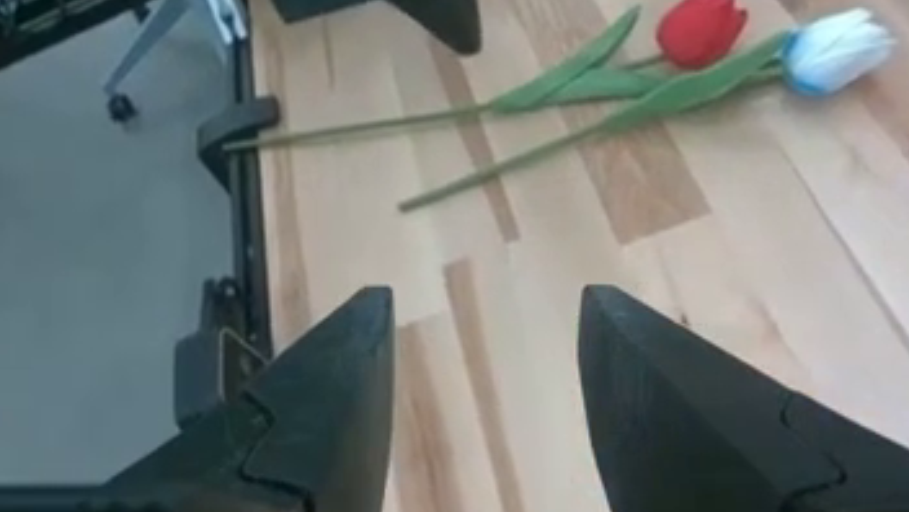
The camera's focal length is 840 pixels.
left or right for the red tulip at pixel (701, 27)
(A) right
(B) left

(A)

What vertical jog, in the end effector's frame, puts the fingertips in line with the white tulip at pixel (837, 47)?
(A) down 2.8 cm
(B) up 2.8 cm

(A)

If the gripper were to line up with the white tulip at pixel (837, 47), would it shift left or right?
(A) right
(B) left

(A)

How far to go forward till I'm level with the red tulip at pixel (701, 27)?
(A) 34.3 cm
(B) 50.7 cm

(A)

